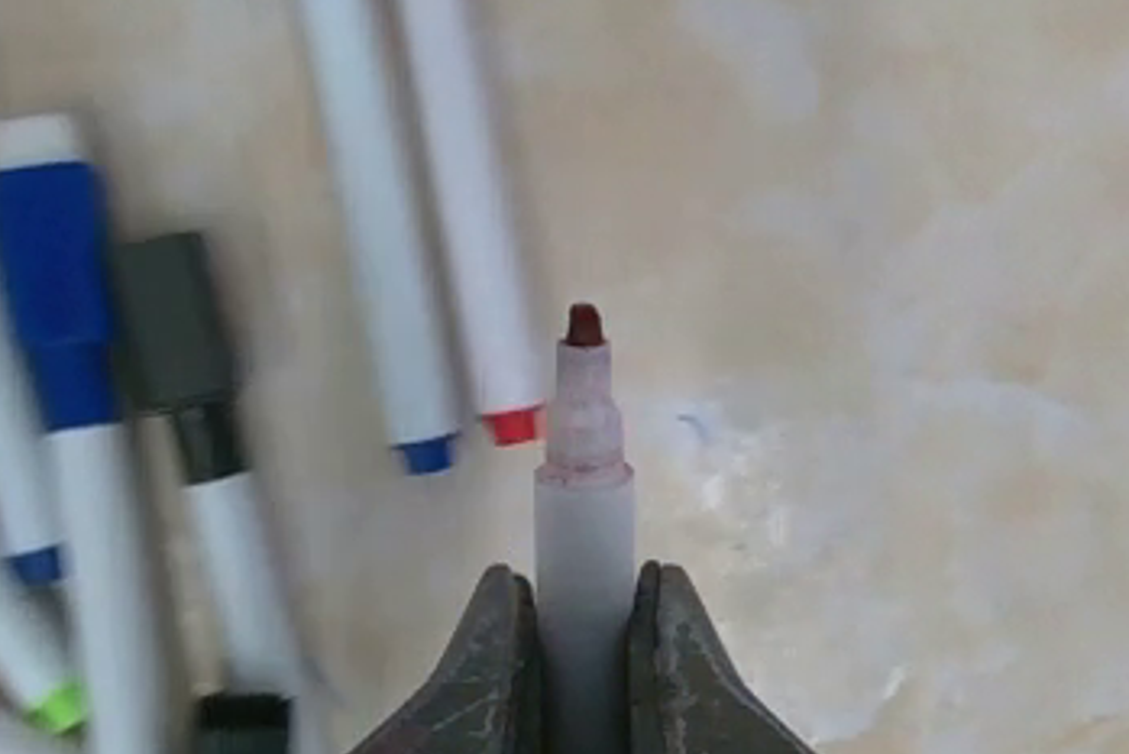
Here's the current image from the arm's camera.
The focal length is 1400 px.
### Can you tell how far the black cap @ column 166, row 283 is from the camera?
0.184 m

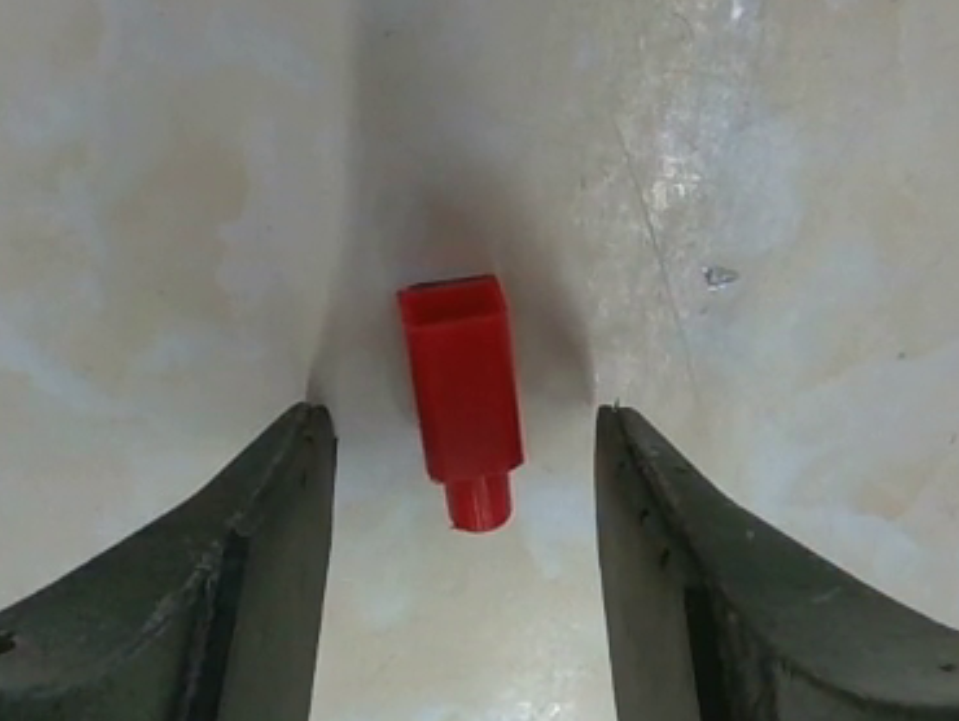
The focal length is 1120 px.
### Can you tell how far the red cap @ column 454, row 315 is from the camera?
0.140 m

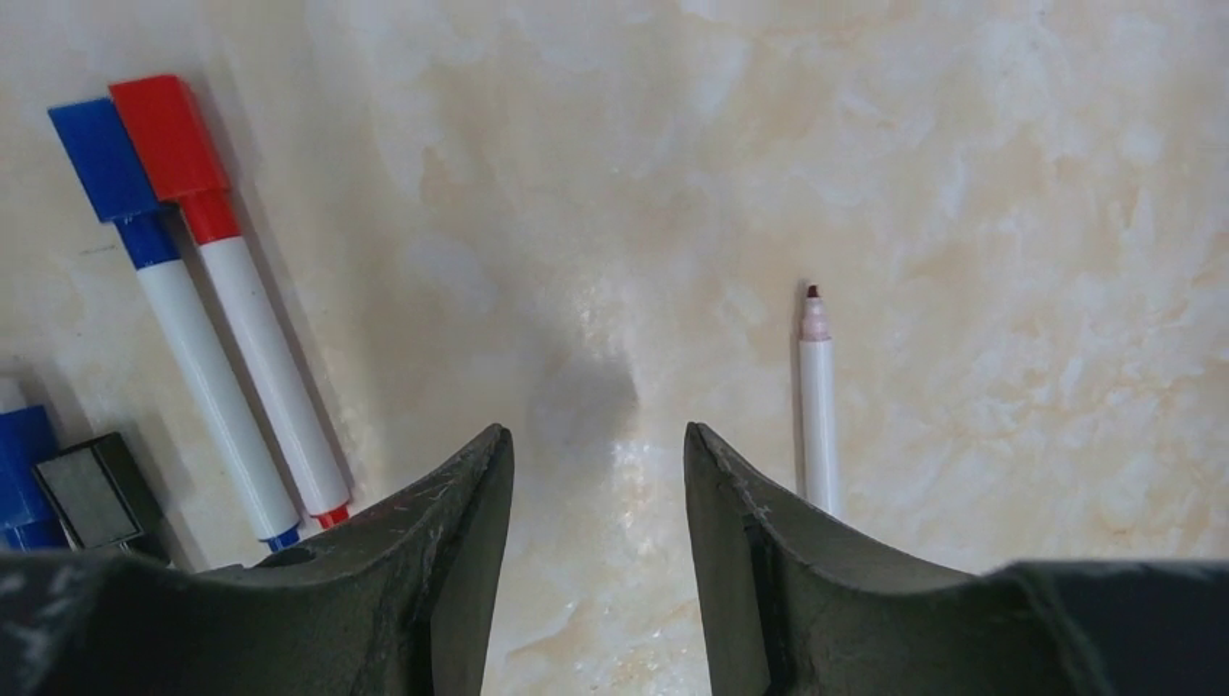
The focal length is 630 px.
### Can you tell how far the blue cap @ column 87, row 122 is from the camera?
0.122 m

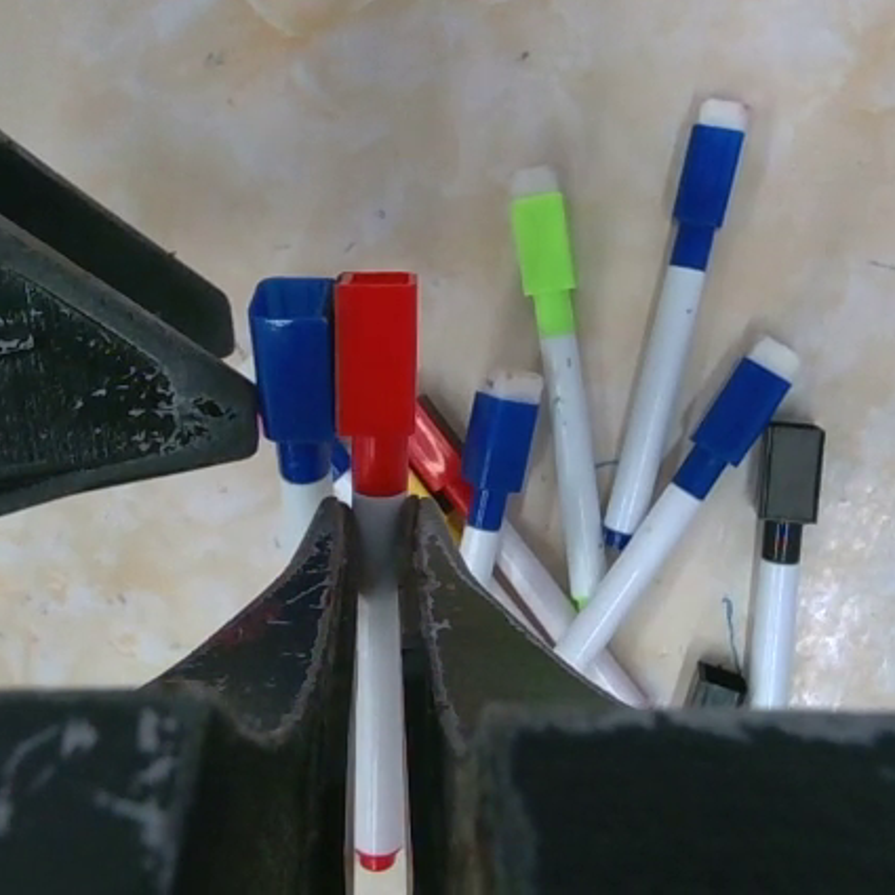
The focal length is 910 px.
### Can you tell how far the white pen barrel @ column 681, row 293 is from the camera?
0.218 m

